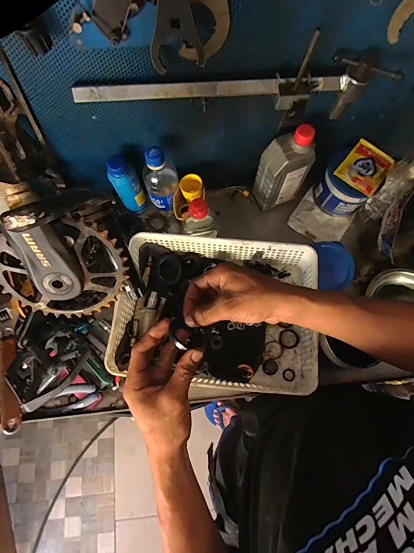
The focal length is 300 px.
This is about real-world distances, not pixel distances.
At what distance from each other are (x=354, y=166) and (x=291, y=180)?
11.9cm

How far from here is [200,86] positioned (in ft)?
1.326

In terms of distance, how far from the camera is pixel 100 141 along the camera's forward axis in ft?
1.619

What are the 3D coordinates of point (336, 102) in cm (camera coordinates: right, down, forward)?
(19.7, -26.3, 45.8)

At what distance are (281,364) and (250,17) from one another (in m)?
0.502

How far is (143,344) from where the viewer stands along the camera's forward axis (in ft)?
1.163

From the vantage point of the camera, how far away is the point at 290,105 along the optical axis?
416mm

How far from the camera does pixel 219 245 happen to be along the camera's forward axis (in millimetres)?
550

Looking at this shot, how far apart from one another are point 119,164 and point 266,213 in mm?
310

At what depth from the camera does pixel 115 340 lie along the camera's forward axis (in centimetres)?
49.7

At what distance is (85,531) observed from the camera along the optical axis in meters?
1.174

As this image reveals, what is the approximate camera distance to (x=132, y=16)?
0.321m

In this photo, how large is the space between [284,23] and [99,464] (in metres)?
1.500

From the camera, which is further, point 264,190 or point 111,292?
point 264,190

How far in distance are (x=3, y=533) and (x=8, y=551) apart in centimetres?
6.0

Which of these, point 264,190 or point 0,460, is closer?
point 264,190

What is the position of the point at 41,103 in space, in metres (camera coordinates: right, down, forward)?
(-0.233, -0.242, 0.423)

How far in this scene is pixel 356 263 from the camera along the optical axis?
0.613m

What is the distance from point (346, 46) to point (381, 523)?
0.515m

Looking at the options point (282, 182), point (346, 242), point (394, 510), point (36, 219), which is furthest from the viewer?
point (346, 242)

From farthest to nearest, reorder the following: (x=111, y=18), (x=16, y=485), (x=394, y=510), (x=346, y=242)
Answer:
(x=16, y=485) > (x=346, y=242) > (x=111, y=18) > (x=394, y=510)

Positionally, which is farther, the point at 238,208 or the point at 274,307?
the point at 238,208

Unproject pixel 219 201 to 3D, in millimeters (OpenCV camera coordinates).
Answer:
(27, -162, 652)
